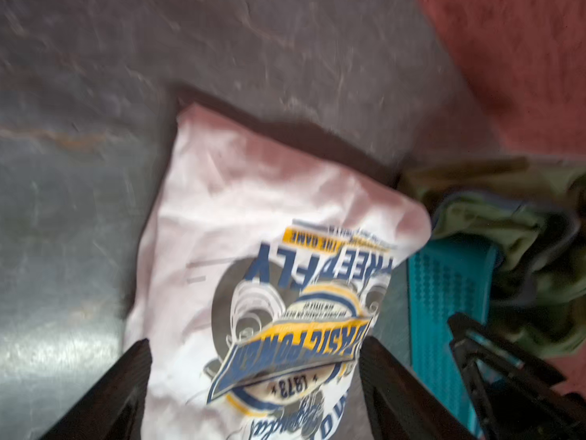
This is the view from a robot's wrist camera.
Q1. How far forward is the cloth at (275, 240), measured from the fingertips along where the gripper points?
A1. 4.3 inches.

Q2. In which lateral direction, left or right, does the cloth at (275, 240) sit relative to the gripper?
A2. Right.

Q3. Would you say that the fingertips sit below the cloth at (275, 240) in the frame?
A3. Yes.

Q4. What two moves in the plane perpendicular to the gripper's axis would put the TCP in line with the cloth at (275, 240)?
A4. Right 0.7 inches / down 1.2 inches.

